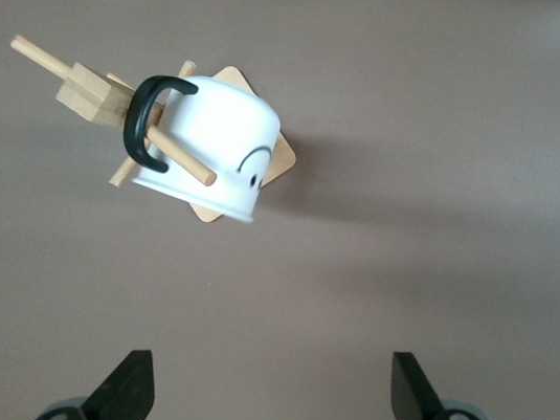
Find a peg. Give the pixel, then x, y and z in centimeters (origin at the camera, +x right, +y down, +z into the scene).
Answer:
[176, 158], at (-6.3, -3.1, 25.1)

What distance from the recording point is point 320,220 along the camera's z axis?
1.873 ft

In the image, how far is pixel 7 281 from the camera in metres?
0.622

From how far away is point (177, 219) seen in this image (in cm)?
59.1

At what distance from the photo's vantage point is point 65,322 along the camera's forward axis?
617 millimetres

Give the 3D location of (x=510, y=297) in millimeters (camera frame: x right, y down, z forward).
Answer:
(325, 124, 551)

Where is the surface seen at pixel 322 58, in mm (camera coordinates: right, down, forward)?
(59, -208, 558)

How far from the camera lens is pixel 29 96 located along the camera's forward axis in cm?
60.3

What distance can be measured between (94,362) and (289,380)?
0.295m

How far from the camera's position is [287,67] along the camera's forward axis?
1.848 ft

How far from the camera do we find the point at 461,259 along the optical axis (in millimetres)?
555

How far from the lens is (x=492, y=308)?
0.554m

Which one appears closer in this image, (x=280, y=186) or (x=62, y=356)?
(x=280, y=186)

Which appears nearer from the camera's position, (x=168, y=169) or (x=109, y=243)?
(x=168, y=169)

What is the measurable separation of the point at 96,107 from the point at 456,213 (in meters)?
0.474

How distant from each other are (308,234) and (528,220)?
1.002ft

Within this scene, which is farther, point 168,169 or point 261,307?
point 261,307

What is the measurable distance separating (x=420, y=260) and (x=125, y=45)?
1.686ft
